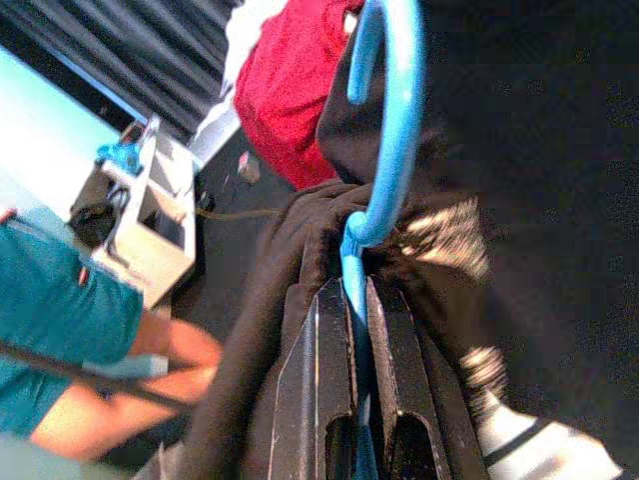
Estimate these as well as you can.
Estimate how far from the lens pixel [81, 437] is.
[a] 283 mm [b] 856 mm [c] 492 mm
b
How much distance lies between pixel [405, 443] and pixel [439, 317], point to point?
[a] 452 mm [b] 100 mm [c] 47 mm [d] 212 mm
c
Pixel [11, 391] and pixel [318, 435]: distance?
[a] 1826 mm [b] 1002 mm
b
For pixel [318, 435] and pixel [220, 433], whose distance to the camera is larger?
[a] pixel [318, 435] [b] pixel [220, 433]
b
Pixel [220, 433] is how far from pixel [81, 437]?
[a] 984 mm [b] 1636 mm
a
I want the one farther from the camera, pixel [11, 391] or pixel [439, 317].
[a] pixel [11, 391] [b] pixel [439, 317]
a
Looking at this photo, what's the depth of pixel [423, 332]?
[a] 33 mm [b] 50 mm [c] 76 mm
c
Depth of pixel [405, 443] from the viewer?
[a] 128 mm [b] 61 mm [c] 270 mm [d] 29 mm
b
